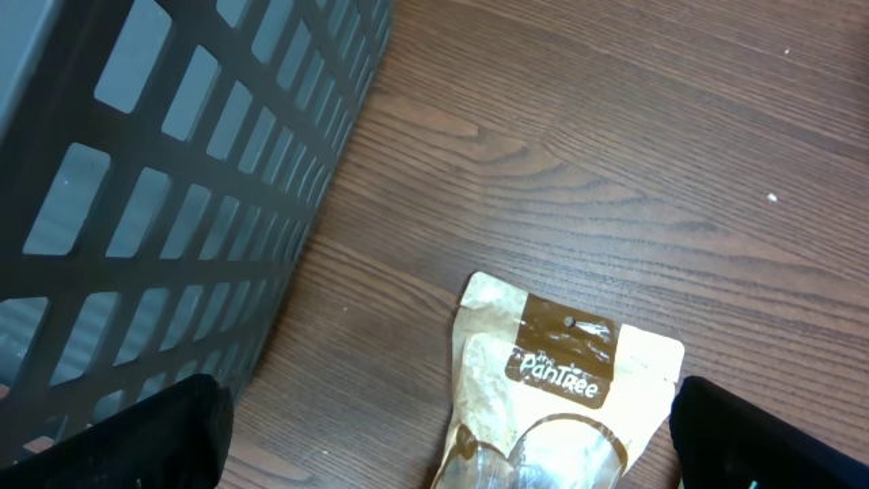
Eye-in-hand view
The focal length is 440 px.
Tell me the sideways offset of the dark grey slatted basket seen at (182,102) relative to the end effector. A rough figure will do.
I need to move sideways to line up with the dark grey slatted basket seen at (182,102), and the move is 7 centimetres to the left.

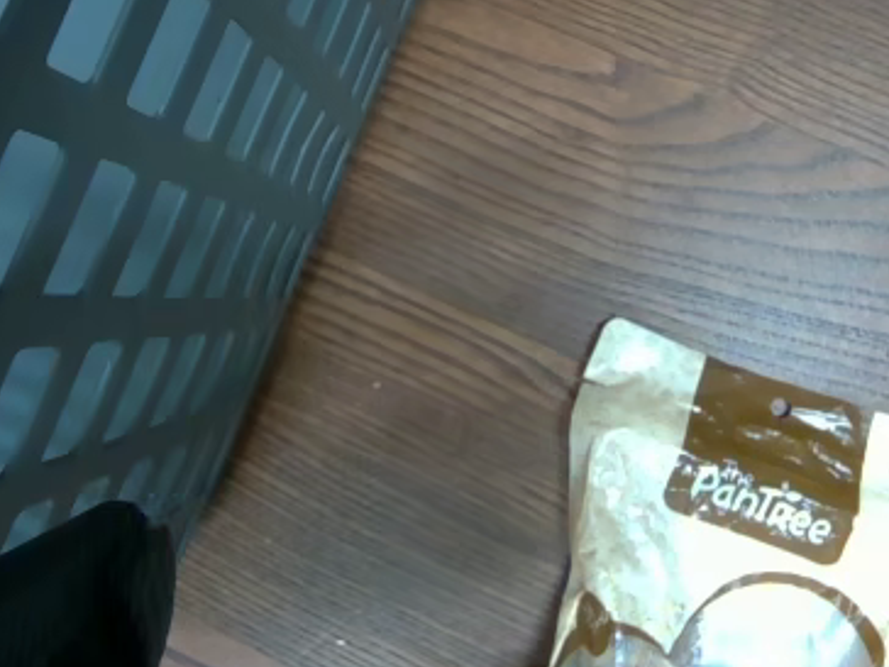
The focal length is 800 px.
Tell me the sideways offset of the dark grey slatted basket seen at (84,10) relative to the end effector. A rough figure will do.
I need to move sideways to line up with the dark grey slatted basket seen at (84,10), and the move is 7 centimetres to the left.

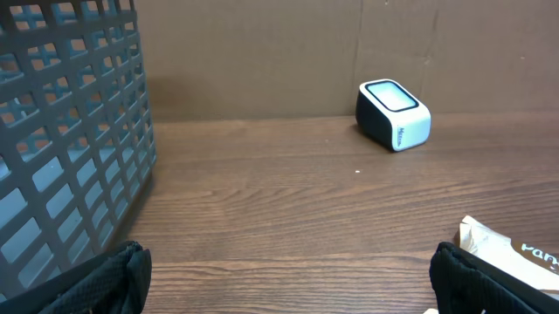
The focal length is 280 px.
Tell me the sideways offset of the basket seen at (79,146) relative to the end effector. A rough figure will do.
I need to move sideways to line up with the basket seen at (79,146), and the move is 16 centimetres to the left.

